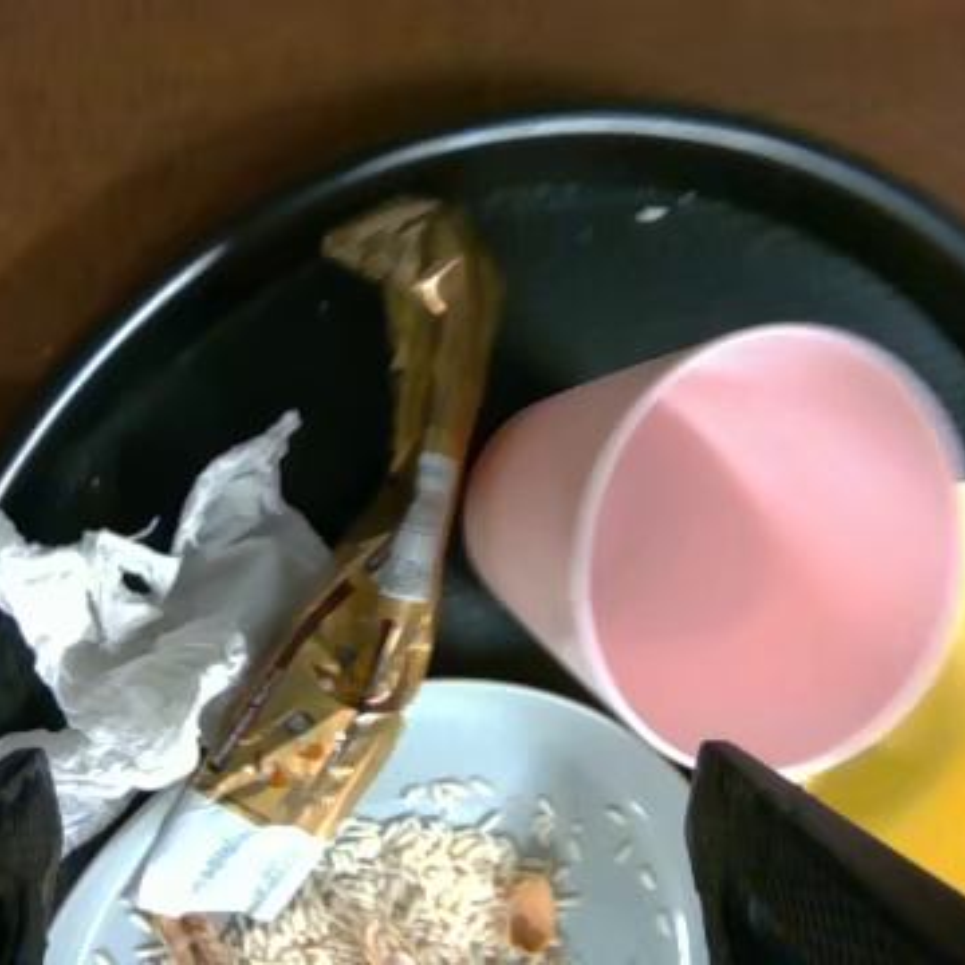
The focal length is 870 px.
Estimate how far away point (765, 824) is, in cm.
7.8
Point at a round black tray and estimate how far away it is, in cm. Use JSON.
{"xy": [781, 237], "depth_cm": 23.8}
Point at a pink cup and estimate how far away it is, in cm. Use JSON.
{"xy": [714, 524], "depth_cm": 19.6}
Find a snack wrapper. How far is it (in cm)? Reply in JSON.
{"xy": [280, 781], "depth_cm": 17.1}
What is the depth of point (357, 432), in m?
0.21
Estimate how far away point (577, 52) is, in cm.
22.6
